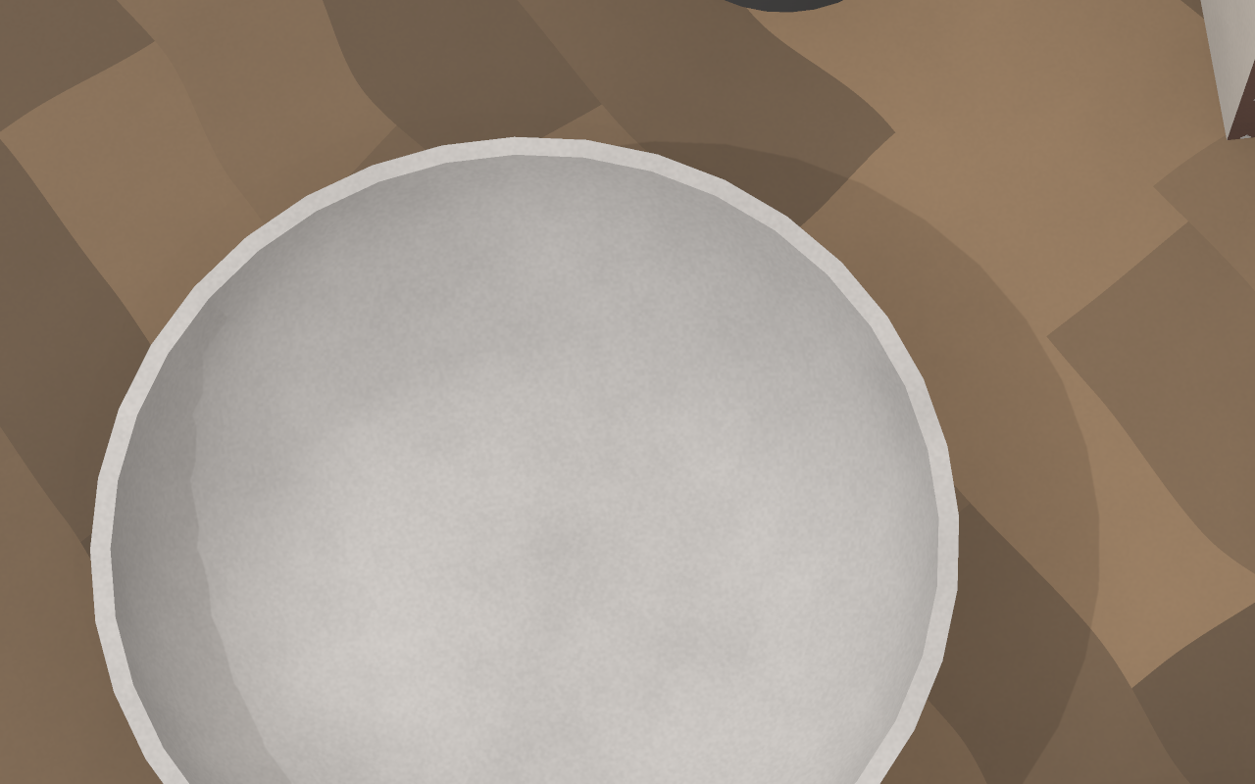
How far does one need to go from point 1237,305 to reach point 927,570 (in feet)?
0.264

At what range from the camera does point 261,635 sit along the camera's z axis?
21.37 inches

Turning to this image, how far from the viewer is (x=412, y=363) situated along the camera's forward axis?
558 mm

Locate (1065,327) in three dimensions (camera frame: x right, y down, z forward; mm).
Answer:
(70, -10, 566)

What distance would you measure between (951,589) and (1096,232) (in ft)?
0.272

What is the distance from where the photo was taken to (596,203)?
0.550 meters

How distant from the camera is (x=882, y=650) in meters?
0.529

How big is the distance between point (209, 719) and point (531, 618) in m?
0.053

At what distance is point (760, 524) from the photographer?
0.550m

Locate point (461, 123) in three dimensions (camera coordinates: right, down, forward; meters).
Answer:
(-0.027, -0.044, 0.581)

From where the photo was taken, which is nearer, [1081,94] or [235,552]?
[235,552]

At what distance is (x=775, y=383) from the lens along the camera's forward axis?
0.551 m

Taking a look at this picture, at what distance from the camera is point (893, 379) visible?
53.1 centimetres

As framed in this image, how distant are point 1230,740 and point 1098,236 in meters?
0.086

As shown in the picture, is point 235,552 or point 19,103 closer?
point 235,552

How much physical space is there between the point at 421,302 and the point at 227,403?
1.38 inches

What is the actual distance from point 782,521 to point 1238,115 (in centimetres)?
10.0

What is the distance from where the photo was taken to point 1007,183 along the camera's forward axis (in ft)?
1.888

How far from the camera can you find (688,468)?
0.555m

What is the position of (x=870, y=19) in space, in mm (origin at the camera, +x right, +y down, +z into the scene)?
(40, -62, 586)
